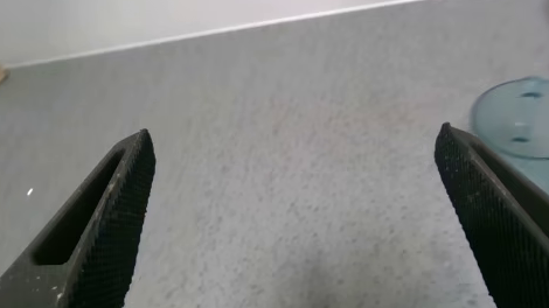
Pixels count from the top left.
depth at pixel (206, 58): 70.3 cm
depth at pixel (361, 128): 48.0 cm
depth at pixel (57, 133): 69.6 cm
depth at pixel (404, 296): 33.9 cm
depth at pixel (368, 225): 39.5 cm
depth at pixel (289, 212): 43.4 cm
